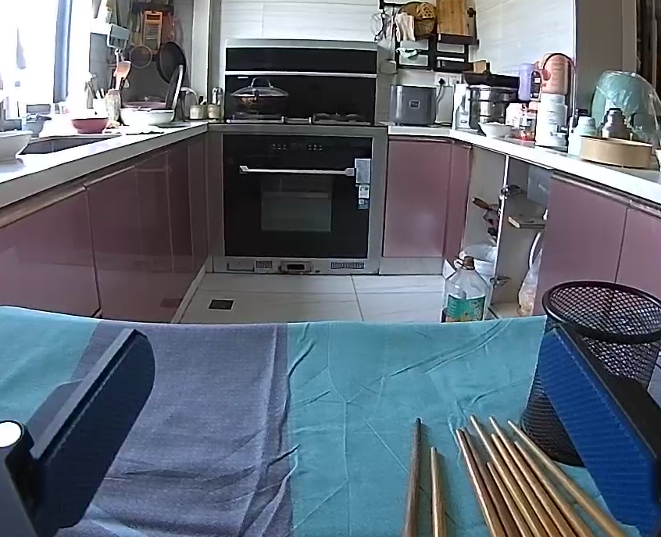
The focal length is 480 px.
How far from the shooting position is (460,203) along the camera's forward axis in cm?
233.1

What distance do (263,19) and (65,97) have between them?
50.09 inches

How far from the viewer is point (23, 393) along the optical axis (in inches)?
11.28

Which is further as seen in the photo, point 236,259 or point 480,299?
point 236,259

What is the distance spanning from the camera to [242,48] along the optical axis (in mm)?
2501

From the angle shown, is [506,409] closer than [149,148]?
Yes

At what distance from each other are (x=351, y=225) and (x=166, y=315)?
3.609ft

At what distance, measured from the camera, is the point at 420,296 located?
7.490 ft

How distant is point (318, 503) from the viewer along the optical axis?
0.769ft

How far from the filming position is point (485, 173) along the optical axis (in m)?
1.98

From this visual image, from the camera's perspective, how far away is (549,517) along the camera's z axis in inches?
8.42

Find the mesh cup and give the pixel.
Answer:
(607, 356)

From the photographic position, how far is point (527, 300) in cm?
161.6

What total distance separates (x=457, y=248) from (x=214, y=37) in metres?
1.84

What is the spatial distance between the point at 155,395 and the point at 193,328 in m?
0.09

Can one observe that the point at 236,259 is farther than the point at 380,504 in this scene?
Yes

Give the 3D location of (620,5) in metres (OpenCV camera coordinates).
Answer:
(1.203, -1.031, 1.486)

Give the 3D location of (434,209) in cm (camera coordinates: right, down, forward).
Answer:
(53.4, -30.1, 243.0)
